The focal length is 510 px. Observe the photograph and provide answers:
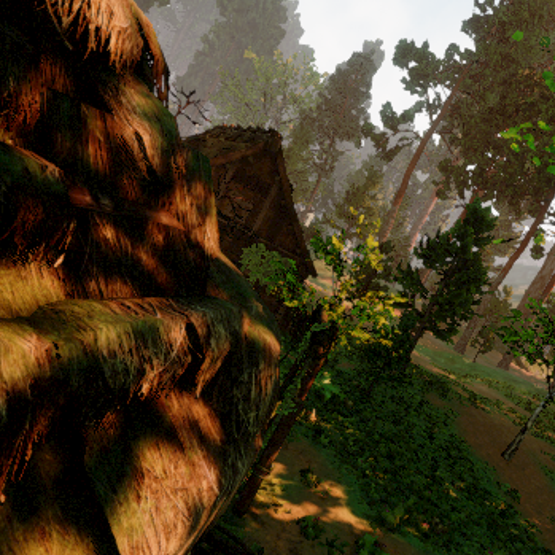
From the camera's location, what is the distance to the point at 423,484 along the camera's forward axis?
12.8 metres

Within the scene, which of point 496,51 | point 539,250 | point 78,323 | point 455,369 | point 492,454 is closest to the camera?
point 78,323

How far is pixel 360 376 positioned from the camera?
67.5 feet

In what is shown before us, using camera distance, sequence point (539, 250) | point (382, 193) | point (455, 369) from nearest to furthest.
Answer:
1. point (455, 369)
2. point (539, 250)
3. point (382, 193)

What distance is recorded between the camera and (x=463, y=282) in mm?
22733

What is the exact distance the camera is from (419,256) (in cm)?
2322

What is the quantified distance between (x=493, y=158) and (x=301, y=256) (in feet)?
87.7

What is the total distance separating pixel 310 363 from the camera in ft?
29.4

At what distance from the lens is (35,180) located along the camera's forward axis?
2.00 meters

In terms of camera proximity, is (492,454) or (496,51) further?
(496,51)

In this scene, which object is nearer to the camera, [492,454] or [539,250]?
[492,454]

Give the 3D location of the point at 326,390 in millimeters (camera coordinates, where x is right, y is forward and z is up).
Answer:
(1635, 15941, -3666)

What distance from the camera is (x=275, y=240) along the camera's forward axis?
24.6m

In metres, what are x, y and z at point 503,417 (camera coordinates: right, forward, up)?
(11.87, 24.61, -7.35)

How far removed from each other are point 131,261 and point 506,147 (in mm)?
43504

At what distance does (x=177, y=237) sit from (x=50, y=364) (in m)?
1.51

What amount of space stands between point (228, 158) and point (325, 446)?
45.1 ft

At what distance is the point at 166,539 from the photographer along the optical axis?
2.09 metres

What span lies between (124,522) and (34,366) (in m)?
0.72

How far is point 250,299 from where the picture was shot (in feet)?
10.9

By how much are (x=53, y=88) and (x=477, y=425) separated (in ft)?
71.3

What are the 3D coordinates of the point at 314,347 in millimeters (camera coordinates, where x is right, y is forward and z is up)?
(680, 8835, -1258)

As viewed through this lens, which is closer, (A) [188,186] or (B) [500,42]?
(A) [188,186]
